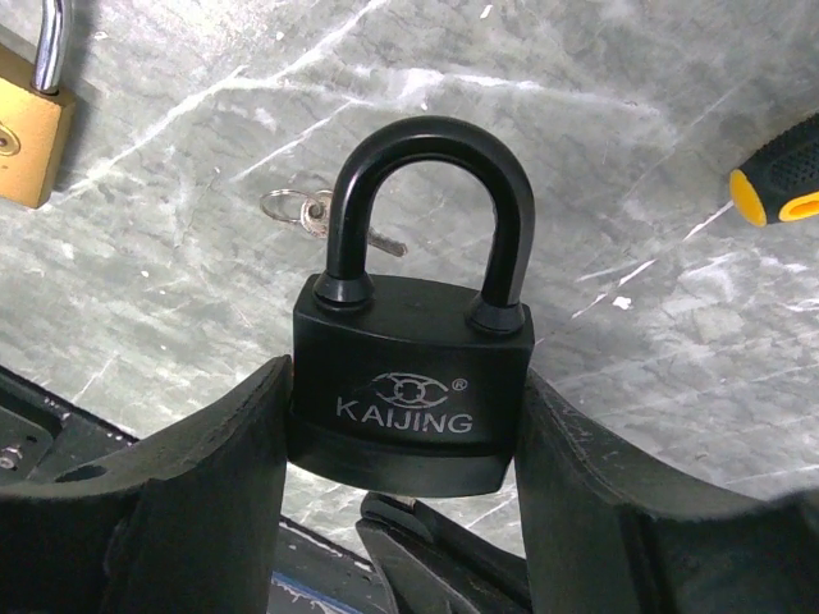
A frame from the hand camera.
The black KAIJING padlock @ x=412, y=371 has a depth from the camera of 12 centimetres.
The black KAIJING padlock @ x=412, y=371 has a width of 5 centimetres.
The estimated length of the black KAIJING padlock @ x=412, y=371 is 8 centimetres.
